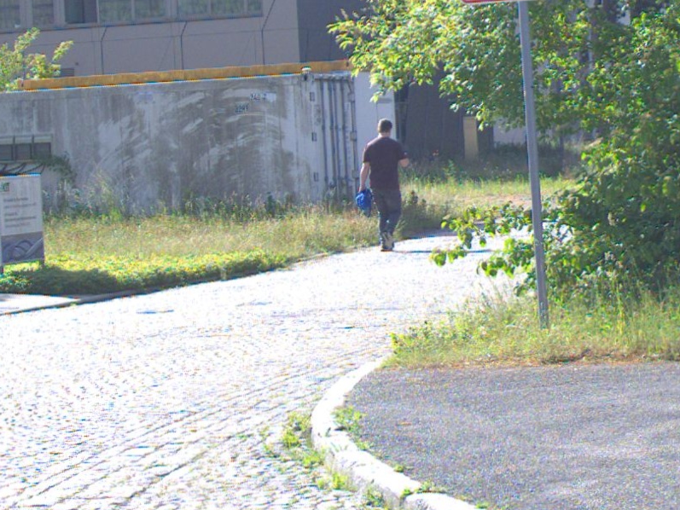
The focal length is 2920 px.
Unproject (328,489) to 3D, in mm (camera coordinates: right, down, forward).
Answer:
(-54, 1022, 12816)

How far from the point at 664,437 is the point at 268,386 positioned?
5.22 m

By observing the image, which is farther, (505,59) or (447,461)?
(505,59)

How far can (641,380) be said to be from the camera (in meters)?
16.1

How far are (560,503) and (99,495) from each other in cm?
276

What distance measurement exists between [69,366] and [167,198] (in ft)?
88.5

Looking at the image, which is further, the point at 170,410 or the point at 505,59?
the point at 505,59

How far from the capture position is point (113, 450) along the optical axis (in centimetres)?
1493

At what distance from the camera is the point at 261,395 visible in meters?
17.5

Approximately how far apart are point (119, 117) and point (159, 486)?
34.6m

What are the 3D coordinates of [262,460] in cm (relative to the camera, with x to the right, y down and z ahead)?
(-37, 98, 1400)

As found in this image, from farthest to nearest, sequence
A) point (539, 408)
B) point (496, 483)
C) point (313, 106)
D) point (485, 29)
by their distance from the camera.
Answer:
point (313, 106), point (485, 29), point (539, 408), point (496, 483)

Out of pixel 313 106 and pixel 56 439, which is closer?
pixel 56 439

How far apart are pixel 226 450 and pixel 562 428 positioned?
5.85 ft

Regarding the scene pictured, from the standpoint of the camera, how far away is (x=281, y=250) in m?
37.1

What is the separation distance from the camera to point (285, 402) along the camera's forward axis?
17.0 m

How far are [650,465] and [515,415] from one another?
242 centimetres

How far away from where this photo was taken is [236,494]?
12.9m

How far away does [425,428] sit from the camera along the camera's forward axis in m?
14.3

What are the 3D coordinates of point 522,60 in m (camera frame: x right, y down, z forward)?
(1.26, -1.33, 20.06)

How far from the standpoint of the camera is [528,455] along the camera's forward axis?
12.9 m

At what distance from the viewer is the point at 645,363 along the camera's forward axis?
17.3 meters

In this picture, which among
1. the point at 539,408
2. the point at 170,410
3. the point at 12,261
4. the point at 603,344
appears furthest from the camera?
the point at 12,261
